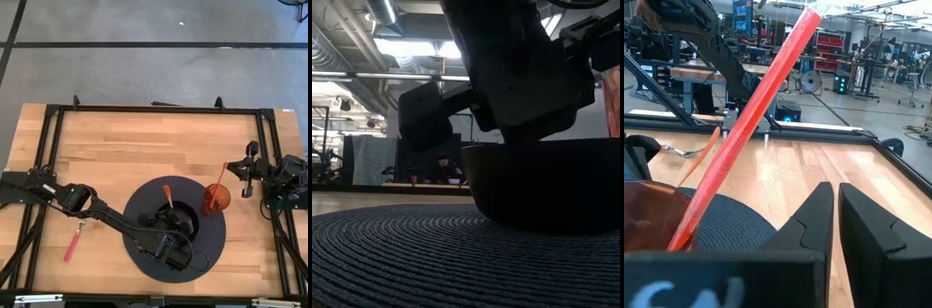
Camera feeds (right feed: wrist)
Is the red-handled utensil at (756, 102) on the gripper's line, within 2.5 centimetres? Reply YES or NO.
NO
